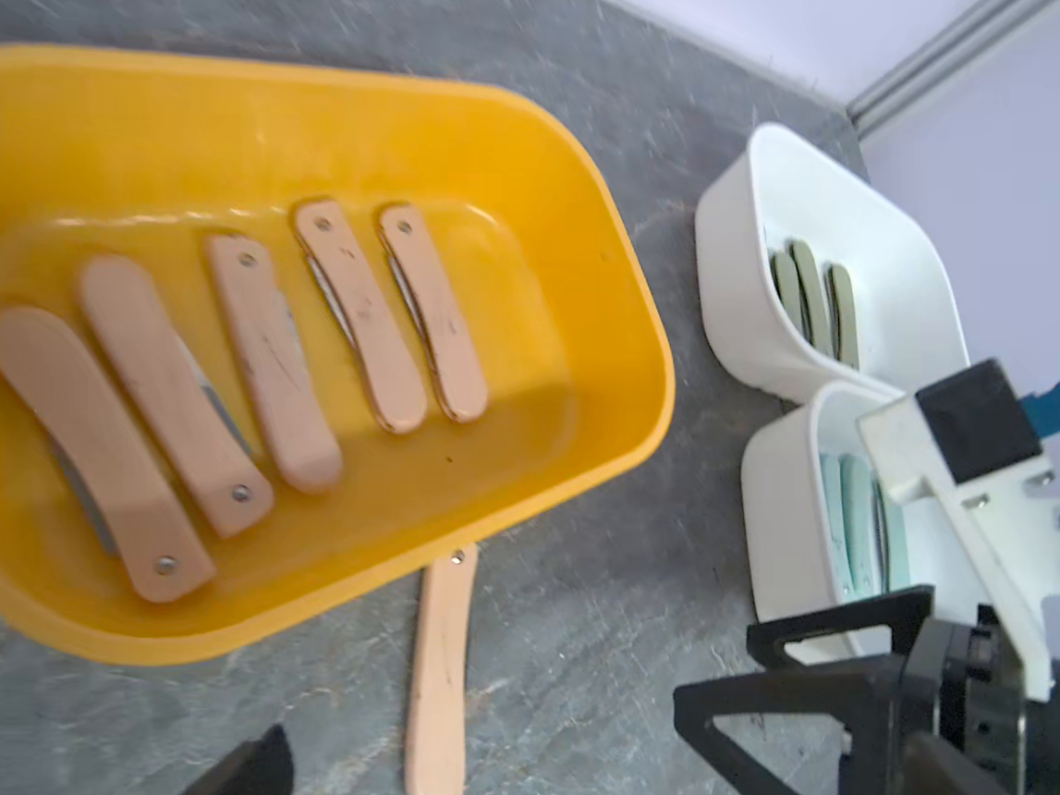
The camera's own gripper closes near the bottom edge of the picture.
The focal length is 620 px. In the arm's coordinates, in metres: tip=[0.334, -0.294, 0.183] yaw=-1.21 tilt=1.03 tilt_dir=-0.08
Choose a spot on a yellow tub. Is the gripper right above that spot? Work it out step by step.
Yellow tub: pixel (21, 160)
Where the gripper would land: (299, 745)
Error right in the picture ≈ -0.116 m
Error up in the picture ≈ 0.155 m
Picture right, in the arm's axes = (cos(yaw), sin(yaw)) = (cos(-1.21), sin(-1.21)) = (0.353, -0.936)
Picture up, in the arm's axes = (-sin(yaw), cos(yaw)) = (0.936, 0.353)
Move = error right · picture right + error up · picture up = -0.116 · (0.353, -0.936) + 0.155 · (0.936, 0.353) = (0.104, 0.163) m
New position = tip + move = (0.334, -0.294) + (0.104, 0.163) = (0.438, -0.131) m
Distance to move = √(0.104² + 0.163²) = 0.193 m
Lined up (within 0.02 m)? 0.193 ≥ 0.02, so no
